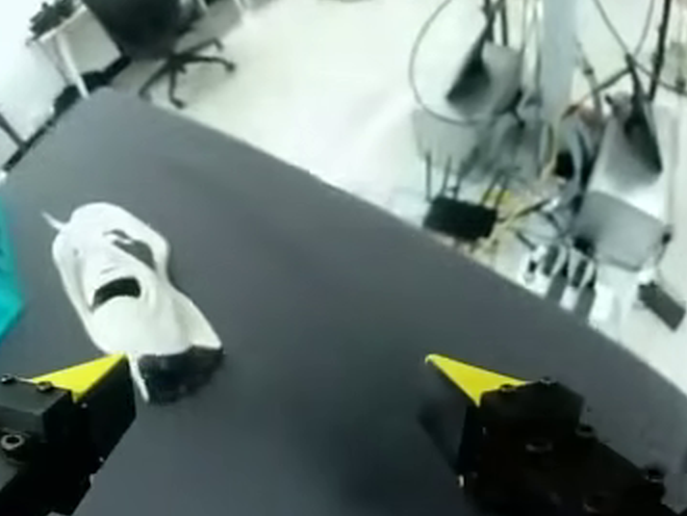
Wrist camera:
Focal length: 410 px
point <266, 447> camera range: 299 millimeters
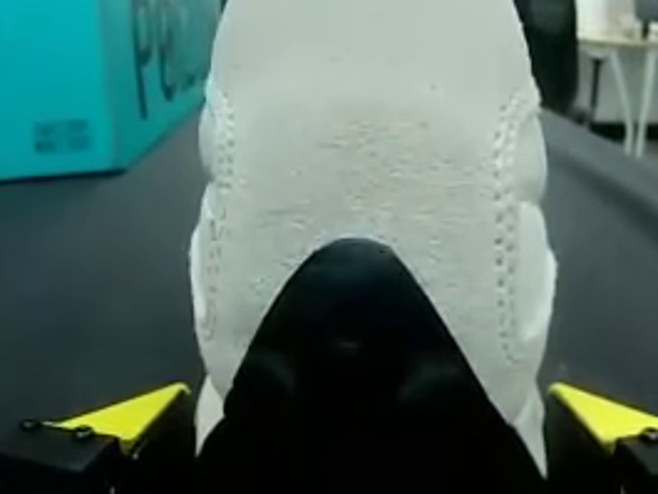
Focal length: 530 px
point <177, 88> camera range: 476 millimeters
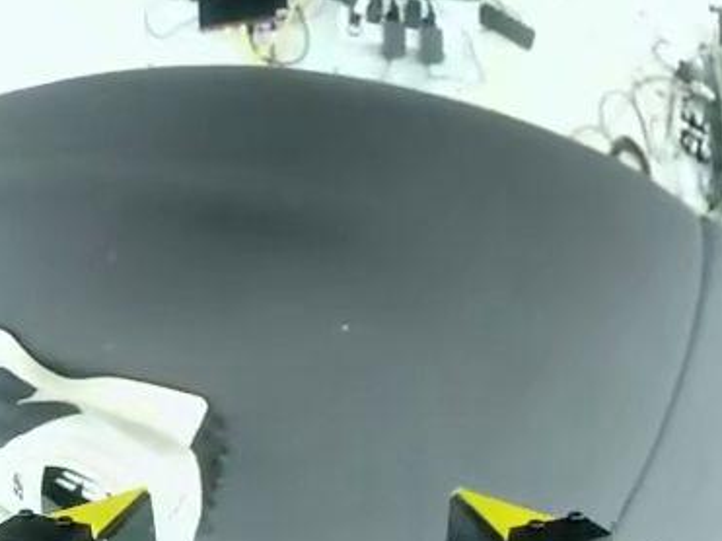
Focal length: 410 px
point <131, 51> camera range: 808 millimeters
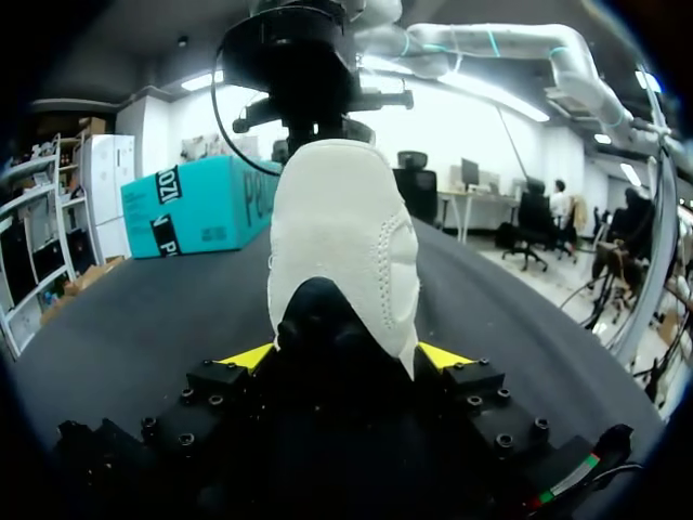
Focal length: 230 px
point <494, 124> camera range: 2642 millimeters
